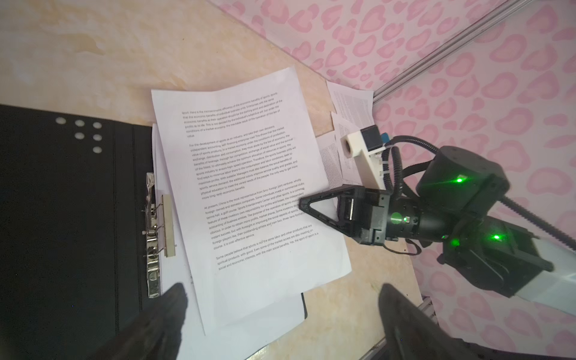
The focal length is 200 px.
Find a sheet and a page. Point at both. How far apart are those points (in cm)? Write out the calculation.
Sheet: at (235, 341), depth ≈ 26.4 cm
Page: at (243, 155), depth ≈ 29.7 cm
Offset in the image plane ≈ 23.2 cm
Depth offset = 29.7 − 26.4 = 3.3 cm
Distance = √(offset in the image plane² + depth offset²) = √(23.2² + 3.3²) = 23.4 cm
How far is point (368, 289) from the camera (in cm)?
47.9
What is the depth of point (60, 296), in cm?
18.3
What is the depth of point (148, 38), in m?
0.320
